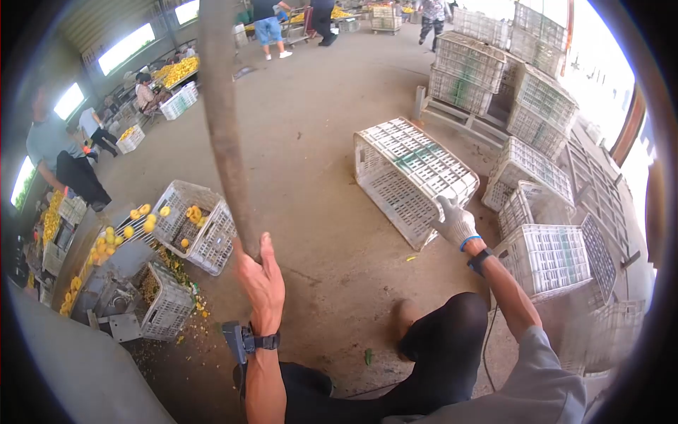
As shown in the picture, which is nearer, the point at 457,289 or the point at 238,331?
the point at 238,331

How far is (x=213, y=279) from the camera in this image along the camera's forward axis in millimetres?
1014

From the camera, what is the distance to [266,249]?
30.8cm

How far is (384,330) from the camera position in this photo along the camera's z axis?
0.77 metres

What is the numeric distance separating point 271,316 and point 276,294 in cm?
3.9

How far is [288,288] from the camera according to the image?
0.93 metres

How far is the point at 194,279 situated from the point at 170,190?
22.28 inches

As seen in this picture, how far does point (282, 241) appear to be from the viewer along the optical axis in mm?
1075

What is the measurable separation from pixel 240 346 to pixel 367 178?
103.2cm

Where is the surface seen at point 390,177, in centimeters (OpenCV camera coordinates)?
(32.8, -20.3, 116.4)

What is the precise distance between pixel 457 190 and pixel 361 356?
735 mm

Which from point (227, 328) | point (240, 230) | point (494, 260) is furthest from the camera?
point (494, 260)

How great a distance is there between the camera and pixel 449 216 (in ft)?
1.63

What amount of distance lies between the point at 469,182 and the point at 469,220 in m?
0.34

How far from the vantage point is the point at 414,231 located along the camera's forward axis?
3.248 ft

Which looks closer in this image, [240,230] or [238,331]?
[240,230]

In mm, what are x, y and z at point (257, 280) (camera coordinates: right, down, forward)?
(-106, 95, 290)

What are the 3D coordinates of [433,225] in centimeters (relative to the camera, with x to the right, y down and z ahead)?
(27.9, 3.2, 55.1)

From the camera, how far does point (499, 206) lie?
1.01 m

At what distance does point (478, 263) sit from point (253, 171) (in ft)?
4.46

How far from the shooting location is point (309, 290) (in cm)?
90.9

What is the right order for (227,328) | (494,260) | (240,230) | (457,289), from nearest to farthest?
1. (240,230)
2. (227,328)
3. (494,260)
4. (457,289)
